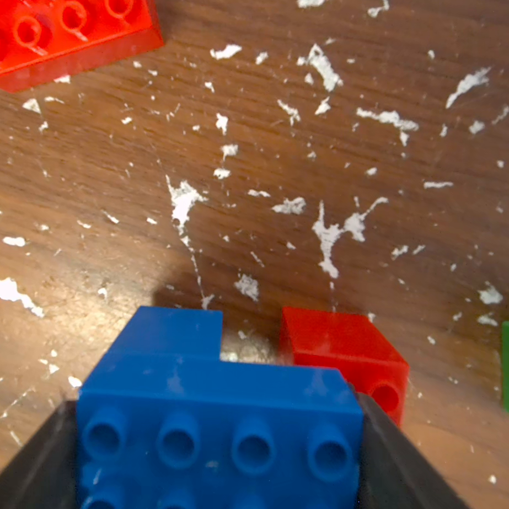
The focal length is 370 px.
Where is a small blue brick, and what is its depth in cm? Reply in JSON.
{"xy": [220, 448], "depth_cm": 7.7}
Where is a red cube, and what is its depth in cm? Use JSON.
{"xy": [58, 13], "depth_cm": 12.4}
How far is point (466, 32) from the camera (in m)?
0.127
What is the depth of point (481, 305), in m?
0.133
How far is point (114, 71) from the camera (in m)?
0.142
